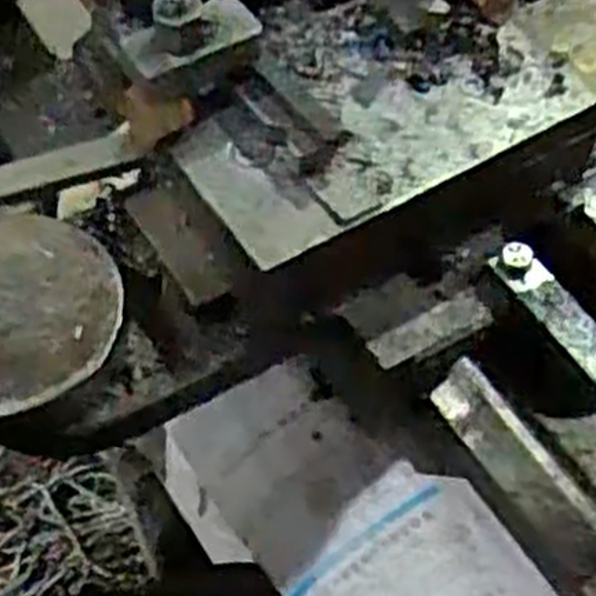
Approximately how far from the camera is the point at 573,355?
45.6cm

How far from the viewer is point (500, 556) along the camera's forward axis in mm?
515

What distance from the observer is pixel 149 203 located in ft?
1.589

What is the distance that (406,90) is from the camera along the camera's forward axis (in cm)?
47.1

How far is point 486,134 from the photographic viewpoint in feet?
1.511

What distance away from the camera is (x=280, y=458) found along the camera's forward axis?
22.68 inches

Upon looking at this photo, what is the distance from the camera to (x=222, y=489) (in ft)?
1.939

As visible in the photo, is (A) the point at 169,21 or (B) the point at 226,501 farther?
(B) the point at 226,501

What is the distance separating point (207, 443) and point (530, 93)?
0.855ft

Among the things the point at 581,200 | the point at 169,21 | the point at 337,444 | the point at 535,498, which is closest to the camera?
the point at 169,21

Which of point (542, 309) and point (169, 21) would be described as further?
point (542, 309)

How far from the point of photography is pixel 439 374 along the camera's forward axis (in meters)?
0.480

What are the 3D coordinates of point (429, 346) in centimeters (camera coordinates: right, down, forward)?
(5.7, 2.1, 46.9)

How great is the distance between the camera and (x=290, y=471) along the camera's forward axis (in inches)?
22.57

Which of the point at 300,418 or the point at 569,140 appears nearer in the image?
the point at 569,140

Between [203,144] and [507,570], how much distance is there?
24.7 cm

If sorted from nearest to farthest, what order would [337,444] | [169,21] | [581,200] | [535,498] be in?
[169,21] → [535,498] → [581,200] → [337,444]

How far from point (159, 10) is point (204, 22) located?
0.068ft

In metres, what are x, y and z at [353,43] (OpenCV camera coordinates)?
(0.025, -0.114, 0.484)

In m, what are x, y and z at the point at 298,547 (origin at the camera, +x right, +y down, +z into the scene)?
(0.000, 0.131, 0.562)

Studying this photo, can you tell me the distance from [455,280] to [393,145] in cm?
7.0

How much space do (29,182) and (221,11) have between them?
112 mm

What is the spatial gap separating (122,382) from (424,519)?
177mm
